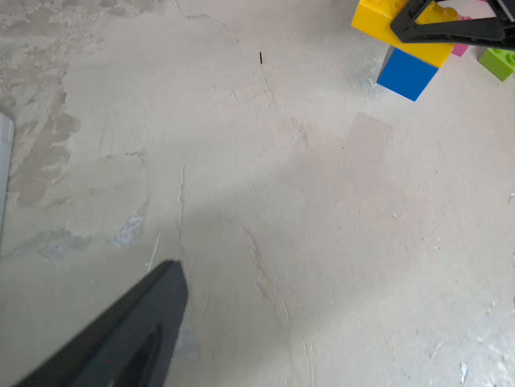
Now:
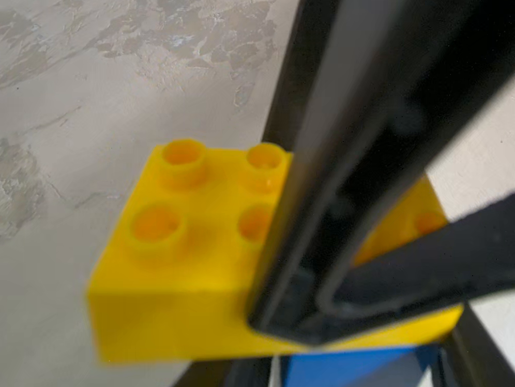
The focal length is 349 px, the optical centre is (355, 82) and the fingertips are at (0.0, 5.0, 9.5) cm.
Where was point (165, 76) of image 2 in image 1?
out of view
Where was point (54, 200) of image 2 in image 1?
[171, 5]
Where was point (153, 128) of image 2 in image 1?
out of view
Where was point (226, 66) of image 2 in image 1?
out of view
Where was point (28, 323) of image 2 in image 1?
[136, 79]
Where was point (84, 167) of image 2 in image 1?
out of view
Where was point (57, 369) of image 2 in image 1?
[152, 119]
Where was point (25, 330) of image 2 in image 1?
[132, 83]
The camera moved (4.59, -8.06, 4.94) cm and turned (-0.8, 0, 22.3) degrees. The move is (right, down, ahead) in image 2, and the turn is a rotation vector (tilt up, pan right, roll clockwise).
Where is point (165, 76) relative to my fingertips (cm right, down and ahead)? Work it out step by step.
Same point in image 1: out of view, so can't triangulate
Depth ≈ 30.1 cm
Right of the camera = (x - centre x) · depth / focal length = (165 - 355) · 30.1 / 349 = -16.4 cm
Down from the camera = (y - centre y) · depth / focal length = (76 - 82) · 30.1 / 349 = -0.5 cm
From the fingertips = (right, down, depth) - fingertips = (-16.4, -0.5, 30.1) - (0.0, 5.0, 9.5) = (-16.4, -5.5, 20.6) cm
Between the fingers? no
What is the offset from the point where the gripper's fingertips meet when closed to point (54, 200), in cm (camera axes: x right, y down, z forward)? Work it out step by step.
Same point in image 1: (171, 5)
Lens distortion: small, but non-square pixels can throw off triangulation
Depth ≈ 24.7 cm
Right of the camera ≈ -21.4 cm
Down from the camera ≈ 7.8 cm
From the fingertips = (right, down, depth) - fingertips = (-21.4, 7.8, 24.7) - (0.0, 5.0, 9.5) = (-21.4, 2.8, 15.2) cm
Between the fingers? no
